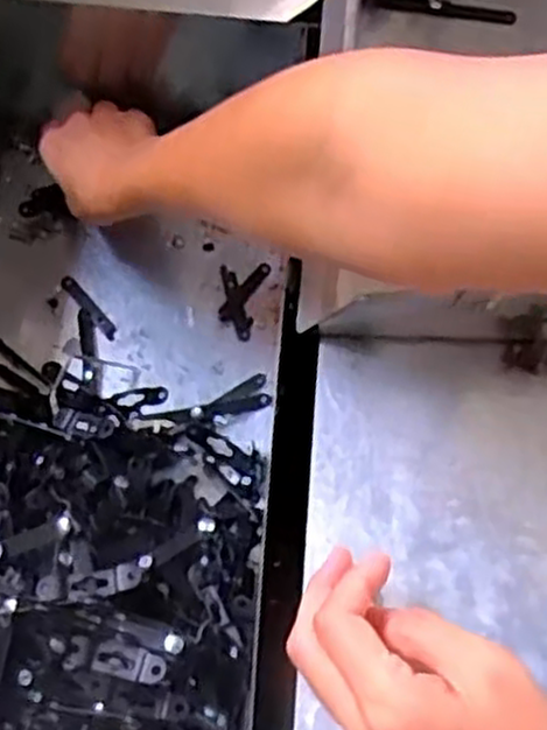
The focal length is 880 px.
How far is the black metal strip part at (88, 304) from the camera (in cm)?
55.7
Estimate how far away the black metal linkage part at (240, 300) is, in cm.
56.5
